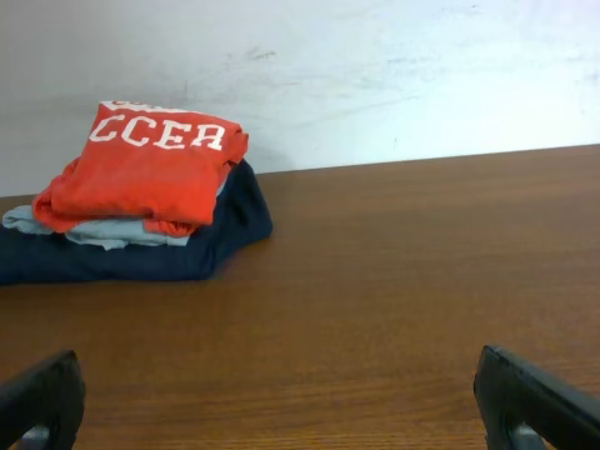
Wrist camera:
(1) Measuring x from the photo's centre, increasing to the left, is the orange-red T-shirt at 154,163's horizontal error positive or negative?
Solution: positive
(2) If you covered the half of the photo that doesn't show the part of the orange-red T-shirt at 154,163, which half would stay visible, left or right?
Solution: left
